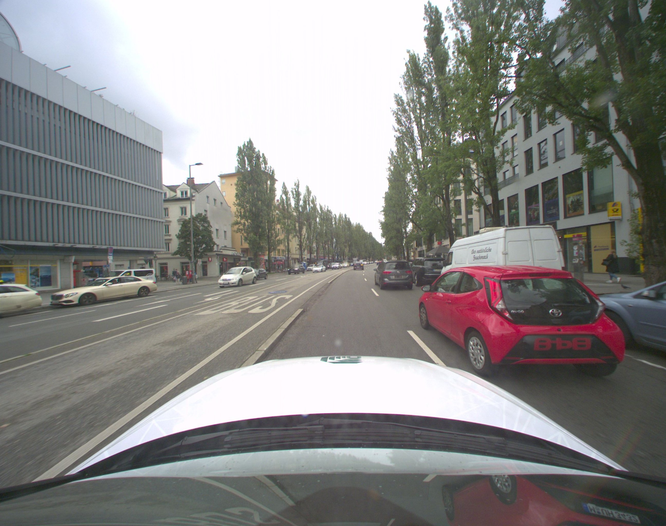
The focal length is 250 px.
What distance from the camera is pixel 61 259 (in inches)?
975

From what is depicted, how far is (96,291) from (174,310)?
8445 mm

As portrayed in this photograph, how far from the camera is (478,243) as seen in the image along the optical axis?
351 inches

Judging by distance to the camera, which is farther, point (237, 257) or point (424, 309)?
point (237, 257)

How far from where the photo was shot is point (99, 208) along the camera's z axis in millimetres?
27164

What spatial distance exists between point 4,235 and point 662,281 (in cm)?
3640

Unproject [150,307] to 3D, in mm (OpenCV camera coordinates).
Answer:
(-8176, 1982, 10885)

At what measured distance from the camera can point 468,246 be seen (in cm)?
967

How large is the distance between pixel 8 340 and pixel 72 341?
220cm

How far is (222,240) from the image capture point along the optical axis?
56.2m

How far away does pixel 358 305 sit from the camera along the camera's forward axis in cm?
890

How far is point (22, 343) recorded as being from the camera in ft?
19.2

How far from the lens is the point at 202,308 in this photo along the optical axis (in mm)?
8678

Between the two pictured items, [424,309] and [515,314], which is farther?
[424,309]

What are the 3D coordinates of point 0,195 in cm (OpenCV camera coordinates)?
(-2691, -516, 1987)

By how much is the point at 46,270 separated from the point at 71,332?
28.0m

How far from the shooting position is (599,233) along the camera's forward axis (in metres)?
17.5

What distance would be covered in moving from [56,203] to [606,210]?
44832 millimetres

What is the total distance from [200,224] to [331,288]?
39.9 m

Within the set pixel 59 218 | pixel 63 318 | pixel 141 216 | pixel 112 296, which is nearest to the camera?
pixel 63 318

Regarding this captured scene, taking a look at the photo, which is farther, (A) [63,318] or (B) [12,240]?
(B) [12,240]

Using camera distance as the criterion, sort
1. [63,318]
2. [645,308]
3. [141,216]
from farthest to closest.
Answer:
[141,216] > [63,318] > [645,308]

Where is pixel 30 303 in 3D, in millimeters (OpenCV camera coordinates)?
(-14017, 1905, 11365)
